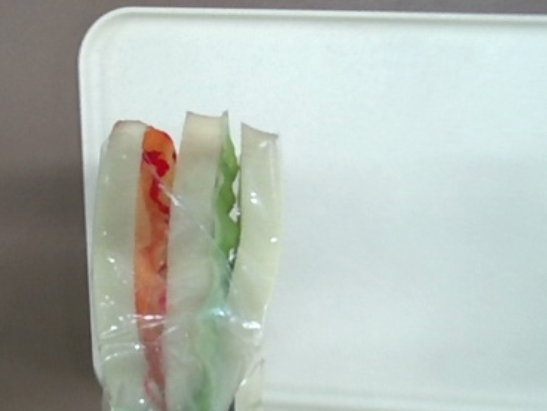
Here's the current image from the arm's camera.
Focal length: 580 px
Which is closest to the camera between the surface at [147, 247] and the surface at [411, 245]? -> The surface at [147, 247].
Tell me the distance between the camera and the surface at [501, 321]. [centimeters] -> 38.4 cm.
Farther one, the surface at [199, 155] or the surface at [374, 336]? -> The surface at [374, 336].
